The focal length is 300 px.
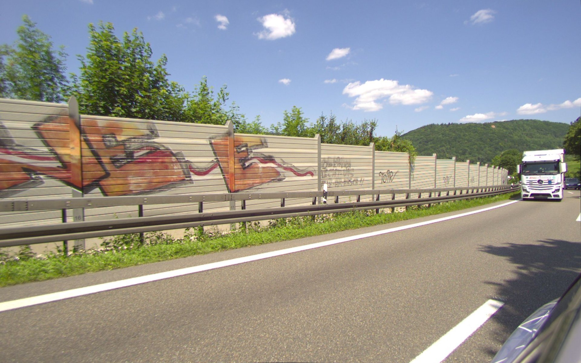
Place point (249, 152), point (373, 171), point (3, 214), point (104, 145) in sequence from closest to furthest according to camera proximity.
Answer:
point (3, 214) → point (104, 145) → point (249, 152) → point (373, 171)

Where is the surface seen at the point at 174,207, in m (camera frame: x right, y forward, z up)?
(-3.07, 8.25, -0.77)

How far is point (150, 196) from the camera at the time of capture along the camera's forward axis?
7.84 metres

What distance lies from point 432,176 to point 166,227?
18.0 m

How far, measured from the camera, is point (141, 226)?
244 inches

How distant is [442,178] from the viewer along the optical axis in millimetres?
20999

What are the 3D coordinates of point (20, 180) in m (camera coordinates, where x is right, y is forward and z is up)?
(-5.49, 6.20, -0.06)

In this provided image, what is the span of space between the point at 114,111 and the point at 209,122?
2981 mm

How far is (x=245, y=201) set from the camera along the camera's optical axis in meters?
9.73

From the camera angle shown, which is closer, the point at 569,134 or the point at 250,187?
the point at 250,187

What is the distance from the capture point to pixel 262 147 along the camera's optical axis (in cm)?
1014

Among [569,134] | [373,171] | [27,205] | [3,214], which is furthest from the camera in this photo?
[569,134]

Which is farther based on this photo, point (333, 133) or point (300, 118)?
point (333, 133)

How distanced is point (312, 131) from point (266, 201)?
5.29 metres

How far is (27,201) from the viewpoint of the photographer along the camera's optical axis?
20.4ft

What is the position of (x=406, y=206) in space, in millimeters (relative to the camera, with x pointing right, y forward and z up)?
(5722, 14329, -1320)

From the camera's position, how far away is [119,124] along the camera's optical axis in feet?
23.9

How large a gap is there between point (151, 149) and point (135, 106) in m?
3.67

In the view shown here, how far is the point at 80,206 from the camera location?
5.66 m

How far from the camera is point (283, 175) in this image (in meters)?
10.8

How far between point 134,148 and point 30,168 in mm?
2055

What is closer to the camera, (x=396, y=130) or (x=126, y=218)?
(x=126, y=218)

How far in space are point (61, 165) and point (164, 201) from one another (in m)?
2.39
